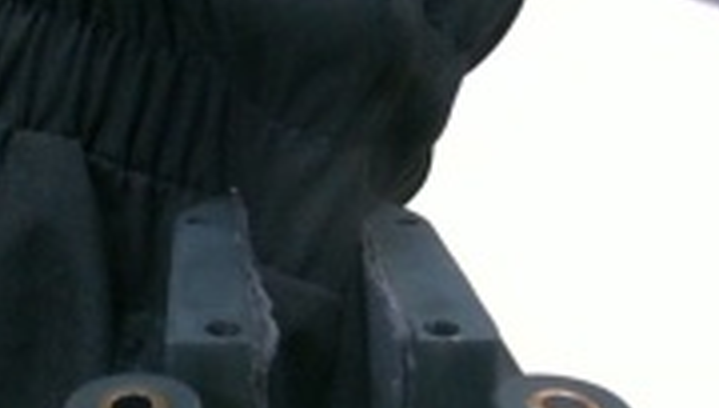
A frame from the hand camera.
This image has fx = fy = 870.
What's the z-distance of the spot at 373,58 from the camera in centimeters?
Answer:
10.4 centimetres
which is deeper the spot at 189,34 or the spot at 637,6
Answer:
The spot at 637,6
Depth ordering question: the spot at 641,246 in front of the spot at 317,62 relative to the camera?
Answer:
No
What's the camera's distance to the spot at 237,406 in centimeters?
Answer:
7.6 centimetres
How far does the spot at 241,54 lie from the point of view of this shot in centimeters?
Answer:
11.1 centimetres
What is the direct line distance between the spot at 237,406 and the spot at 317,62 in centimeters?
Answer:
4.5 centimetres
